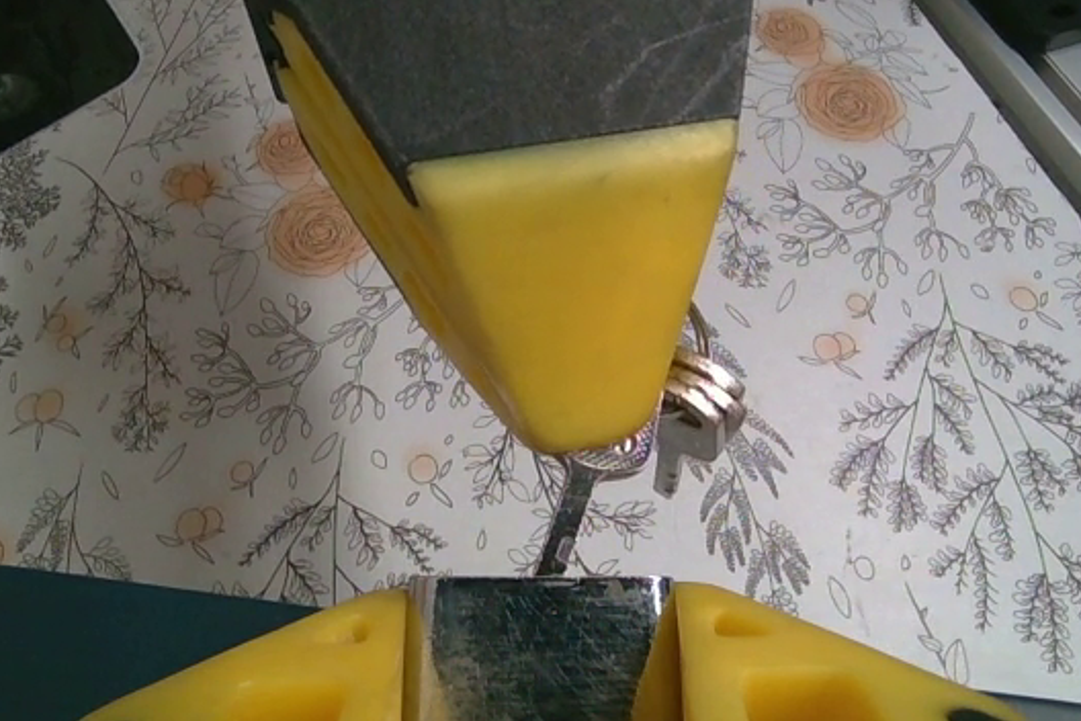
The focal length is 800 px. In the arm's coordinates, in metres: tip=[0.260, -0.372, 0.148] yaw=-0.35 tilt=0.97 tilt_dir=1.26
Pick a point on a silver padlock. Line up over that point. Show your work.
Silver padlock: pixel (545, 674)
Going straight down, the gripper lands at: (540, 629)
Error right in the image ≈ 0.001 m
Error up in the image ≈ -0.006 m
Image right, in the arm's axes = (cos(yaw), sin(yaw)) = (cos(-0.35), sin(-0.35)) = (0.939, -0.343)
Image up, in the arm's axes = (-sin(yaw), cos(yaw)) = (0.343, 0.939)
Move = error right × image right + error up × image up = 0.001 × (0.939, -0.343) + (-0.006) × (0.343, 0.939) = (-0.001, -0.006) m
Goal = tip + move = (0.260, -0.372) + (-0.001, -0.006) = (0.259, -0.378) m
Length of the move = √((-0.001)² + (-0.006)²) = 0.006 m
Lined up before the move (within 0.02 m)? 0.006 < 0.02, so yes
